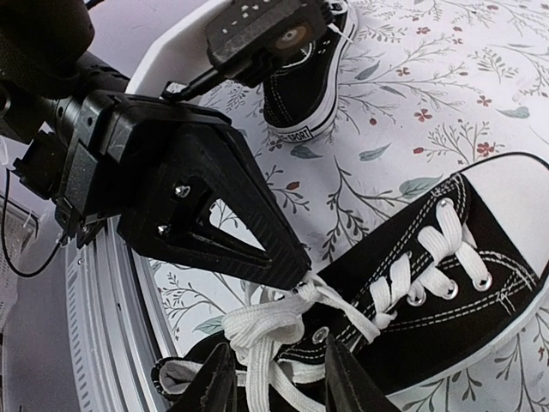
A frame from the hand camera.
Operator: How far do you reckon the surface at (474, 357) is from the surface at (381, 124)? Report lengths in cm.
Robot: 18.0
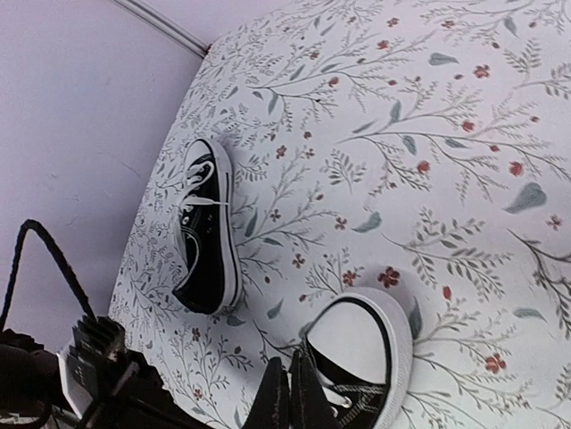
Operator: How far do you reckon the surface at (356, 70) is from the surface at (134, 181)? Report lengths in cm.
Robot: 57.2
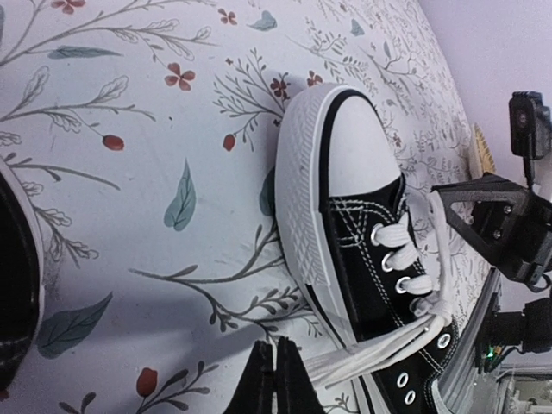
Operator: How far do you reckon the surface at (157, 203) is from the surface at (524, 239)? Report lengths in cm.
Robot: 24.8
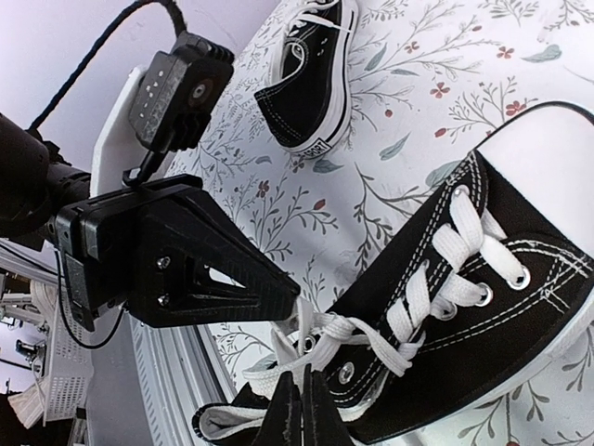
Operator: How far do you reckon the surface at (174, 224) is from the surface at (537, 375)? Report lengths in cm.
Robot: 17.1
